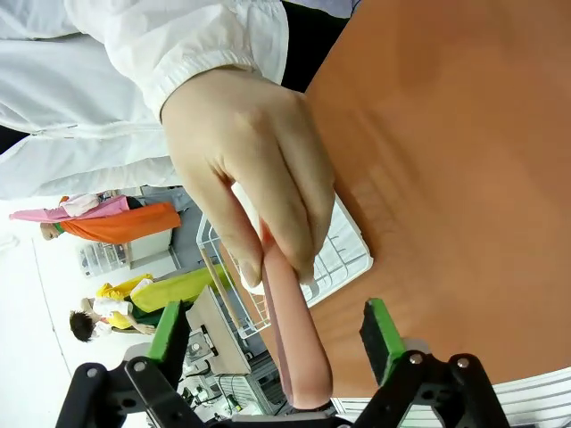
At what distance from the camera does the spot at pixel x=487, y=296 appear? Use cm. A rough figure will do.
37 centimetres or so.
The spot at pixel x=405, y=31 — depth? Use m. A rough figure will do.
Its depth is about 0.36 metres.
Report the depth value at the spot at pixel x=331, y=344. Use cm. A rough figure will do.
73 centimetres or so.
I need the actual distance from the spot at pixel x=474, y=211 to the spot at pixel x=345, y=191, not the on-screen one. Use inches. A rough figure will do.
Estimated: 9 inches.
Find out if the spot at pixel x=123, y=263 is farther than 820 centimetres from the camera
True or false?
False.
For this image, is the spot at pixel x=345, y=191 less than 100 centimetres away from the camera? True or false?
True.
